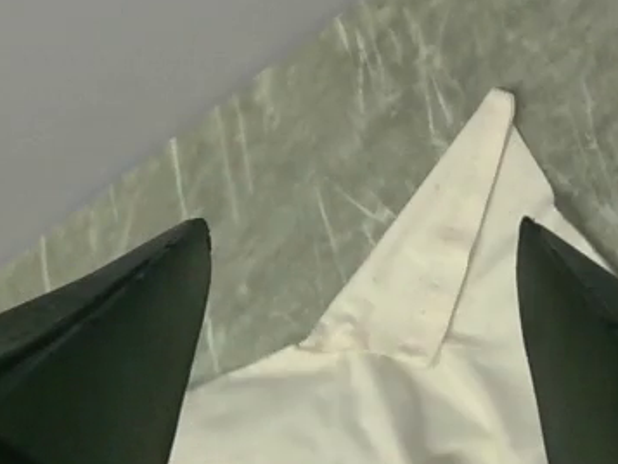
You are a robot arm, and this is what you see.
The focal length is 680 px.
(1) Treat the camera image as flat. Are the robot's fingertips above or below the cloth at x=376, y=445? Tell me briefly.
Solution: In the camera image, the robot's fingertips are above the cloth at x=376, y=445.
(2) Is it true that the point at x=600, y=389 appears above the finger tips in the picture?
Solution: No.
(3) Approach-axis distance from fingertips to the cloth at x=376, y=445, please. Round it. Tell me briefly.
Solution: The gripper's remaining advance to be level with the cloth at x=376, y=445 is 0.06 metres.
